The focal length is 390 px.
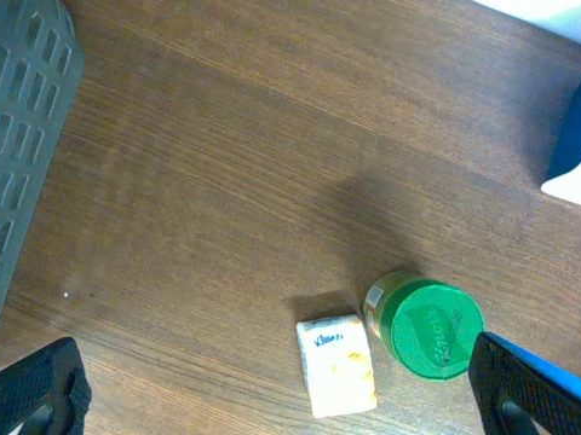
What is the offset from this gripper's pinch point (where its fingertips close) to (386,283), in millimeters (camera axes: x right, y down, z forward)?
(82, 20, 228)

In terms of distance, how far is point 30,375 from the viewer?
0.245 feet

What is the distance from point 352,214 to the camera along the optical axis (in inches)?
13.98

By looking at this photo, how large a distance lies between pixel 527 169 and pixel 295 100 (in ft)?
0.73

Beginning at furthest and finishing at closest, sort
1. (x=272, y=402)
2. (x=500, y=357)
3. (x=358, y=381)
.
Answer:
(x=272, y=402)
(x=358, y=381)
(x=500, y=357)

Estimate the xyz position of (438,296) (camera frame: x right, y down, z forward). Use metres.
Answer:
(0.101, 0.054, 0.271)

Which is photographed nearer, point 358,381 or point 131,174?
point 358,381

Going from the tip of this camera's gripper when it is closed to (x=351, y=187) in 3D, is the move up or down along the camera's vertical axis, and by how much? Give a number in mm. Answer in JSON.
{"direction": "up", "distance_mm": 61}

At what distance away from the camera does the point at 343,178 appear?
1.168ft

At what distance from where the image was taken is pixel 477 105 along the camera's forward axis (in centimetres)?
36.5

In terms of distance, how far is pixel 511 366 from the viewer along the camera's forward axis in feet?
0.27

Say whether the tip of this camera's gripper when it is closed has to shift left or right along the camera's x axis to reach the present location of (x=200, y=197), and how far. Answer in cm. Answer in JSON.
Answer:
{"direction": "left", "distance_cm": 7.7}

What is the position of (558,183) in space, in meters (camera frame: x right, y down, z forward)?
(0.228, -0.029, 0.339)

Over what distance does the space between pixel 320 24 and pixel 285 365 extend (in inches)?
12.21

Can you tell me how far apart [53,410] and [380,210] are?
0.31 meters

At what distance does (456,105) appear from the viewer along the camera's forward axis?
0.36m

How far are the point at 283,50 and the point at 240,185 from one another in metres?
0.13

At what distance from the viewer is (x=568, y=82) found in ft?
1.21

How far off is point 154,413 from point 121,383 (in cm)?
3.9

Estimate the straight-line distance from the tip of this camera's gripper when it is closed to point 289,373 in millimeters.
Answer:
273

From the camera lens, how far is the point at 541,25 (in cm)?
37.0

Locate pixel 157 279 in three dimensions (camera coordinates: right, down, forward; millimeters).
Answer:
(-117, 55, 344)

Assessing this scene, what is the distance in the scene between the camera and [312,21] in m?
0.36

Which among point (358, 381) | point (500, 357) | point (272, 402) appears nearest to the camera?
point (500, 357)

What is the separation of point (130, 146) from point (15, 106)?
0.10 meters

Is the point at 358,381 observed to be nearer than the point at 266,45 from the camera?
Yes
